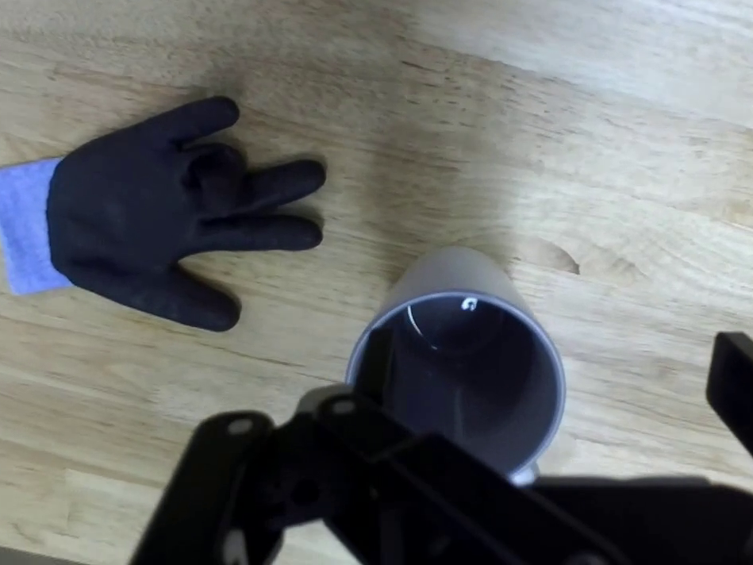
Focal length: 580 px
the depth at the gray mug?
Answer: The camera is 329 mm from the gray mug.
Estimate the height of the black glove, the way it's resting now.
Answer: It's 24 mm tall.
